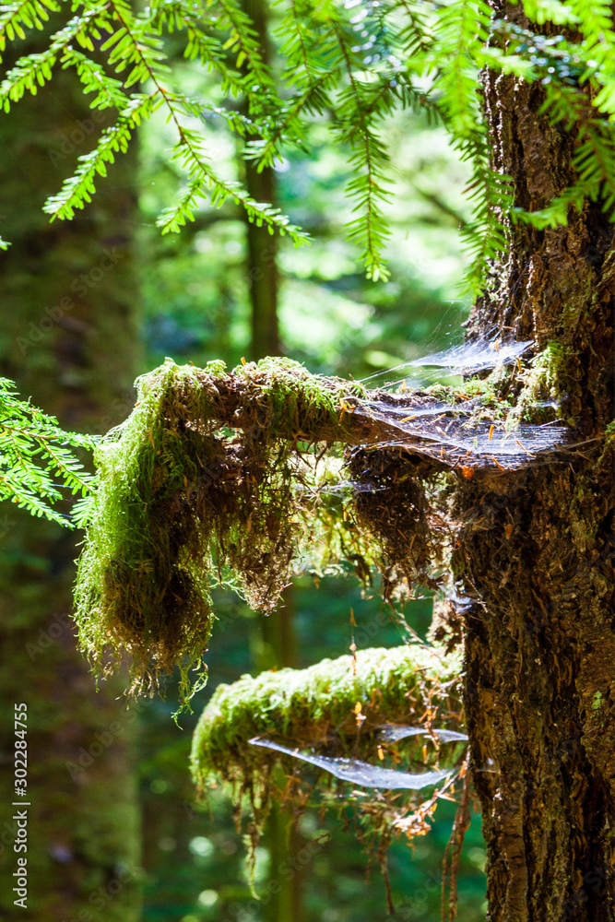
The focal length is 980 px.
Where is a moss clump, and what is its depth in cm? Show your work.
Pixel: (197, 506)
Endpoints: (103, 664), (286, 360)
Apparent size = sqrt((286 - 103)^2 + (664 - 360)^2) = 355 px
Actual size ≈ 32.0 cm
Depth = focal length * actual size / apparent size = 980 * 32.0 / 355 = 88.3 cm
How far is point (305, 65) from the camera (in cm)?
74.1
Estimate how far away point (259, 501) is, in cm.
91.0
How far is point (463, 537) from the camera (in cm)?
93.6
